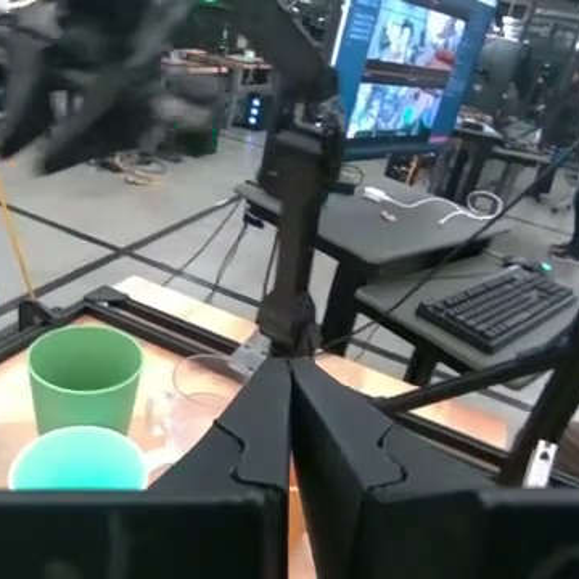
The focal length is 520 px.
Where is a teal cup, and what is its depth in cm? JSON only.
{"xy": [82, 457], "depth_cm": 37.0}
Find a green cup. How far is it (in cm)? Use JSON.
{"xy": [86, 356], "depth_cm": 43.2}
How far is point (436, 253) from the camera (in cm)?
119.7
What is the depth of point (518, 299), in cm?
111.3
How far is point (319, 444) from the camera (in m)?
0.080
